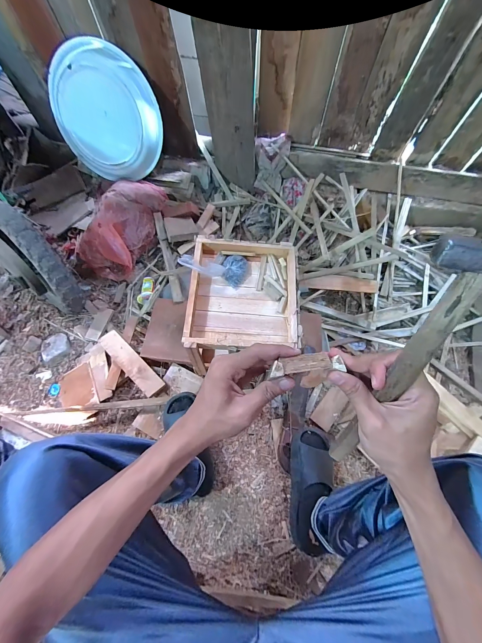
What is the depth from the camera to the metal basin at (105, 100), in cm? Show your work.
Opposite edges: (73, 37), (136, 180)
Real size parallel to the image plane ≈ 53.6 cm
Apparent size = √((136 - 73)² + (180 - 37)²) = 156 px
Focal length ≈ 260 px
Depth = focal length · real size / apparent size = 260 · 53.6 / 156 = 89.3 cm
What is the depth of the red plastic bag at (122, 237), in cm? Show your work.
Opposite edges: (146, 181), (98, 276)
Real size parallel to the image plane ≈ 39.7 cm
Apparent size = √((146 - 98)² + (276 - 181)²) = 106 px
Depth = focal length · real size / apparent size = 260 · 39.7 / 106 = 97.4 cm
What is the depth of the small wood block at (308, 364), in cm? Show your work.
Opposite edges: (270, 368), (343, 362)
Real size parallel to the image plane ≈ 7.1 cm
Apparent size = √((343 - 270)² + (368 - 362)²) = 73 px
Depth = focal length · real size / apparent size = 260 · 7.1 / 73 = 25.3 cm
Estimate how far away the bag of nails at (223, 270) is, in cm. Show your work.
Opposite edges: (183, 255), (245, 281)
Real size parallel to the image plane ≈ 15.2 cm
Apparent size = √((245 - 183)² + (281 - 255)²) = 67 px
Depth = focal length · real size / apparent size = 260 · 15.2 / 67 = 59.0 cm
